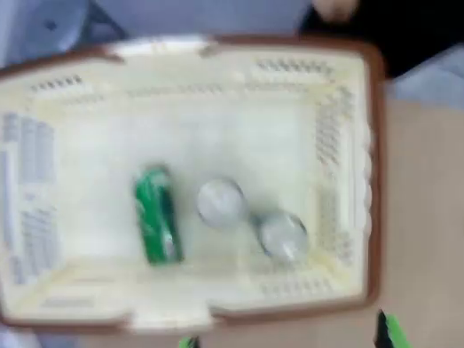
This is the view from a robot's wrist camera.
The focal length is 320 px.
the green can at pixel [156, 216] estimated length: 12 centimeters
